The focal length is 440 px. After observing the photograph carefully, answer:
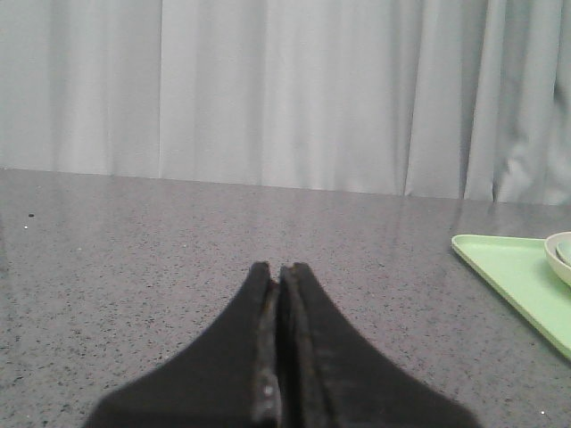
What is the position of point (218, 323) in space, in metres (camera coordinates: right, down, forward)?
(-0.013, 0.025, 0.085)

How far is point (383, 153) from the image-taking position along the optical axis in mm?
770

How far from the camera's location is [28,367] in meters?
0.267

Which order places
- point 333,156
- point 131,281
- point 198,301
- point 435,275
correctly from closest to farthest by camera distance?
1. point 198,301
2. point 131,281
3. point 435,275
4. point 333,156

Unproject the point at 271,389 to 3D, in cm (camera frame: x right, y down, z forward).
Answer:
(-0.2, 3.0, 6.7)

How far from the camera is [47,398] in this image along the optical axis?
0.798ft

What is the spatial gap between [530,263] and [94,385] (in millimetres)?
450

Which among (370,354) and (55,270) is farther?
(55,270)

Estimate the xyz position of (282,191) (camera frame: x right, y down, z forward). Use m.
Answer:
(-0.007, -0.005, 0.752)

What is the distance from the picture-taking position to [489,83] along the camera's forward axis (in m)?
0.739

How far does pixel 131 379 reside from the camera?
261 millimetres

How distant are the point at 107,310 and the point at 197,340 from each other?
0.957 ft

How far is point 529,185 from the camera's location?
2.572 ft

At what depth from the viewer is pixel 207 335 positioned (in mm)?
79

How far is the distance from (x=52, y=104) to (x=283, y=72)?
1.286 ft

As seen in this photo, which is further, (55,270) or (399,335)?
(55,270)

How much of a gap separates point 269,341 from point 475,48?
770 millimetres

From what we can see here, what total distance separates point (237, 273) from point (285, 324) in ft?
1.051

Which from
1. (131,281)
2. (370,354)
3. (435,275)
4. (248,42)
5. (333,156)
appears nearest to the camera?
(370,354)

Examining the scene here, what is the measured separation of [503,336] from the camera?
33.9 centimetres

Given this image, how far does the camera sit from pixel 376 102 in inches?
29.44

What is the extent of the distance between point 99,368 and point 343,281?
22.2cm

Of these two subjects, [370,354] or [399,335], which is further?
[399,335]
